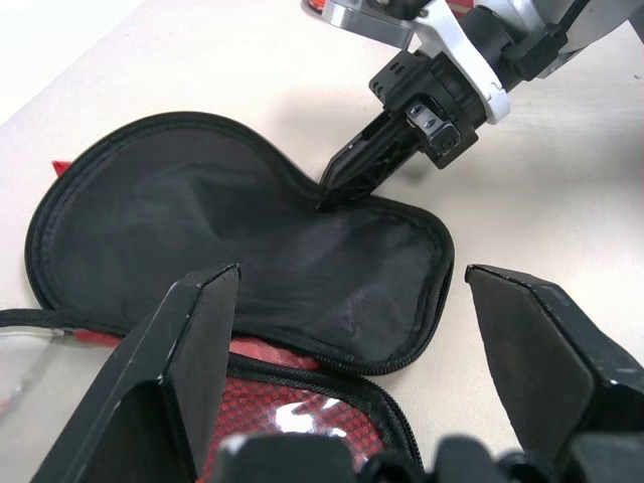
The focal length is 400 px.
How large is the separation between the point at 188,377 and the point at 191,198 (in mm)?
208

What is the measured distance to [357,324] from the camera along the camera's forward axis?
19.9cm

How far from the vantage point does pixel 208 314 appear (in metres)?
0.077

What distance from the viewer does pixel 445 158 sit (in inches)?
8.38

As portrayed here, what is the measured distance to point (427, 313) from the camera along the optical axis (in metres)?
0.200

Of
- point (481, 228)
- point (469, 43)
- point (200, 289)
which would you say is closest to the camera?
point (200, 289)

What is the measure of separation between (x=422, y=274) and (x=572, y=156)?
0.473 ft

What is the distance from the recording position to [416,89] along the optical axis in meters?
0.197

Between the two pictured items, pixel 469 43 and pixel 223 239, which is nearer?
pixel 469 43

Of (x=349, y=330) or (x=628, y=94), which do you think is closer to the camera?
(x=349, y=330)

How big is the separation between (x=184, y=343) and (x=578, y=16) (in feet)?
0.706

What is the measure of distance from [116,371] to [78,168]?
24.7cm

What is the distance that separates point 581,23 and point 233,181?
0.678 feet

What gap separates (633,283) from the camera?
20.6cm

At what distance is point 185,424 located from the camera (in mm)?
64

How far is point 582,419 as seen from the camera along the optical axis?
6.2cm

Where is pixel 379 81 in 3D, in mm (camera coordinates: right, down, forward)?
(32, -90, 218)

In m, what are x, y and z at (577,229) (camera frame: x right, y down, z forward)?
(0.149, -0.008, 0.229)

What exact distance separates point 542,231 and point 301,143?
0.169m

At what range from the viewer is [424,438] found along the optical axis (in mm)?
169

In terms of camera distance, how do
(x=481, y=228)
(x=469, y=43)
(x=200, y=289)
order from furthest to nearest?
1. (x=481, y=228)
2. (x=469, y=43)
3. (x=200, y=289)

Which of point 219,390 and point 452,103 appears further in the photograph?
point 452,103

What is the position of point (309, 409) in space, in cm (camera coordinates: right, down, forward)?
(-0.5, 6.8, 16.2)
